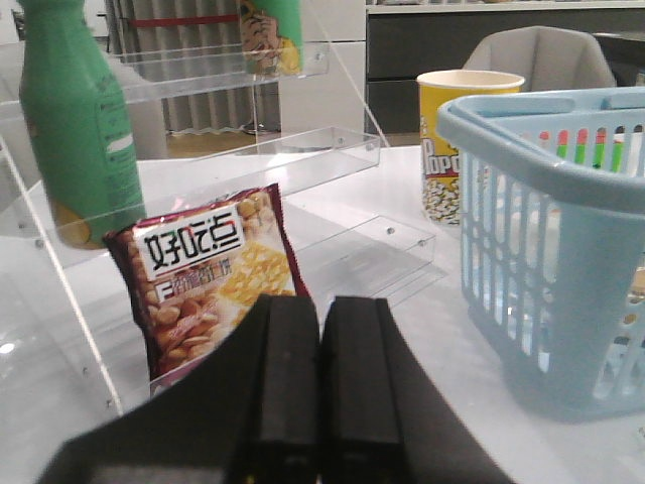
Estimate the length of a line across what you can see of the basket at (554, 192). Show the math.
True span ~ 25.1 cm
Edges: (541, 93), (541, 394)
Apparent span = 394 - 93 = 301 px
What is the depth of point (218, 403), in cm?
7.2
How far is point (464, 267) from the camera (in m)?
0.446
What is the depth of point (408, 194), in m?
0.739
